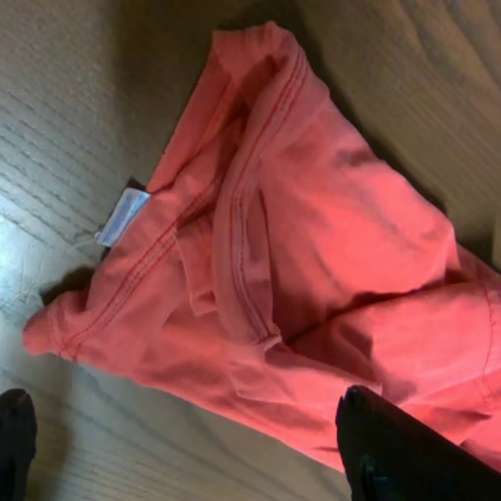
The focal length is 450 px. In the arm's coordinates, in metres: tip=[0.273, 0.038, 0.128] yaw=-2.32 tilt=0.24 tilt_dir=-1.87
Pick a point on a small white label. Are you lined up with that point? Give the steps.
Small white label: at (135, 196)
Where the gripper would land: (125, 227)
Gap right in the image: about 0.005 m
Gap up in the image: about 0.015 m
Image right, in the arm's axes = (cos(yaw), sin(yaw)) = (cos(-2.32), sin(-2.32)) = (-0.681, -0.732)
Image up, in the arm's axes = (-sin(yaw), cos(yaw)) = (0.732, -0.681)
Move = gap right * image right + gap up * image up = 0.005 * (-0.681, -0.732) + 0.015 * (0.732, -0.681) = (0.008, -0.014) m
New position = tip + move = (0.273, 0.038) + (0.008, -0.014) = (0.281, 0.024) m
Length of the move = sqrt(0.008^2 + (-0.014)^2) = 0.016 m
Lined up (within 0.02 m)? 0.016 < 0.02, so yes
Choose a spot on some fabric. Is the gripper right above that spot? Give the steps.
Fabric: at (290, 285)
Where the gripper would land: (125, 227)
Gap right in the image: about 0.086 m
Gap up in the image: about -0.036 m
Image right, in the arm's axes = (cos(yaw), sin(yaw)) = (cos(-2.32), sin(-2.32)) = (-0.681, -0.732)
Image up, in the arm's axes = (-sin(yaw), cos(yaw)) = (0.732, -0.681)
Move = gap right * image right + gap up * image up = 0.086 * (-0.681, -0.732) + (-0.036) * (0.732, -0.681) = (-0.085, -0.038) m
New position = tip + move = (0.273, 0.038) + (-0.085, -0.038) = (0.188, 0.000) m
Length of the move = sqrt((-0.085)^2 + (-0.038)^2) = 0.093 m
Lined up (within 0.02 m)? 0.093 >= 0.02, so no
